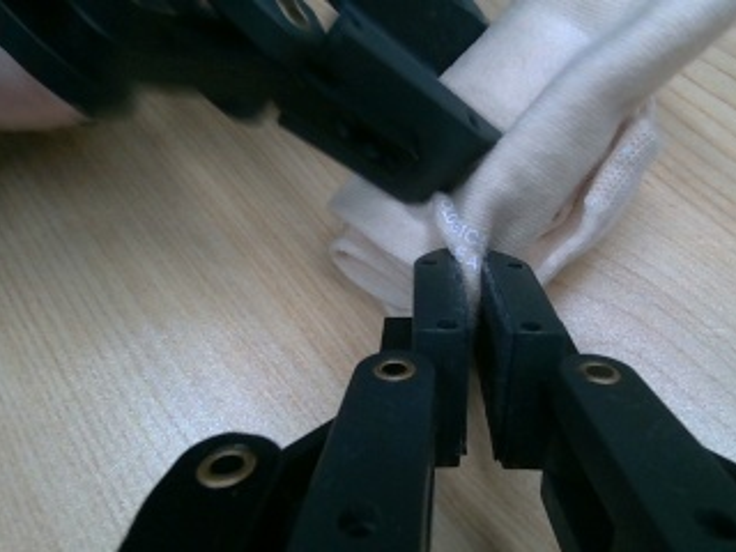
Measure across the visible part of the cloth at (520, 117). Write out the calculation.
True span: about 4.4 cm
Opposite edges: (457, 60), (621, 208)
Apparent span = sqrt((621 - 457)^2 + (208 - 60)^2) = 221 px
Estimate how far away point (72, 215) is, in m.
0.133
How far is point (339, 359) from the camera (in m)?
0.111
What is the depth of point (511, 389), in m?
0.072
